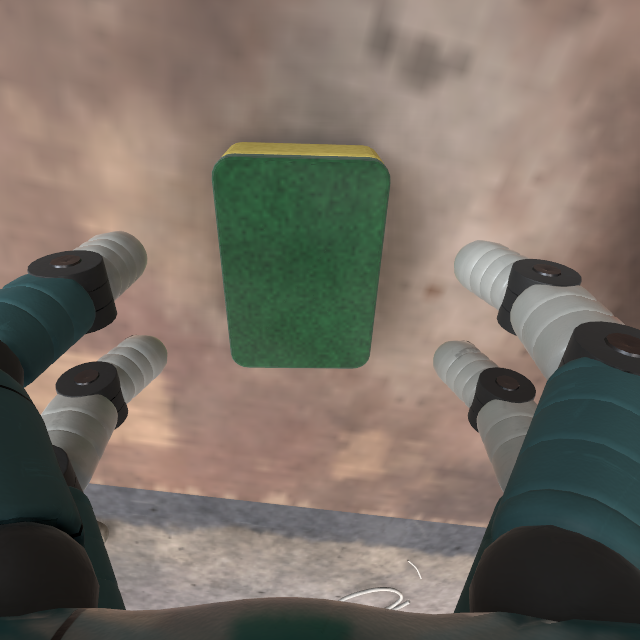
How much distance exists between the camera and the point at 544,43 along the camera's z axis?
15.4 centimetres

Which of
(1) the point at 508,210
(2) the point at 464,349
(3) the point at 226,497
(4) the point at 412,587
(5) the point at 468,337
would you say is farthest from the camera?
(4) the point at 412,587

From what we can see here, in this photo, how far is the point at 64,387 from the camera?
0.12 meters

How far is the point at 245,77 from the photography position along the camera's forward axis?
158mm

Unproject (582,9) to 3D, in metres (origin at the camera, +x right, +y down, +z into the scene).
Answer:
(0.095, -0.112, 0.148)

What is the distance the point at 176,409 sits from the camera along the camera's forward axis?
25.1 cm

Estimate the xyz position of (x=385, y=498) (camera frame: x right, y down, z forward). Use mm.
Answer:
(48, 132, 304)

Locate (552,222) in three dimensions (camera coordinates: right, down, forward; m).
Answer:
(0.108, -0.045, 0.191)

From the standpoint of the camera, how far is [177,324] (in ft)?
0.71

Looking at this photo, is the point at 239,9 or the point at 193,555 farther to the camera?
the point at 193,555

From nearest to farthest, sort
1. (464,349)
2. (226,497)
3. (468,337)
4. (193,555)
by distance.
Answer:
(464,349) → (468,337) → (226,497) → (193,555)

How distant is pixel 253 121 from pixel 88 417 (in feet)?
0.41

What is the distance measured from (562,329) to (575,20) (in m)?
0.14

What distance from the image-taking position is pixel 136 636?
1.29 inches

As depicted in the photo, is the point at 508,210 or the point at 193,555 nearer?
the point at 508,210

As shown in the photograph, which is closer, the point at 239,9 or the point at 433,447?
the point at 239,9

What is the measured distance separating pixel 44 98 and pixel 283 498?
27.1 cm

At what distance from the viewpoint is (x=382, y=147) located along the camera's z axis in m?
0.17

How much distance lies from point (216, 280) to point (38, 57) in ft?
0.35

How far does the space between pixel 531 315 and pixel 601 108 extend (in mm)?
129

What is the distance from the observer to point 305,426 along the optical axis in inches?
10.28

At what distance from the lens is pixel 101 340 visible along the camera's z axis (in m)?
0.22

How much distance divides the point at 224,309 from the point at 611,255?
194mm
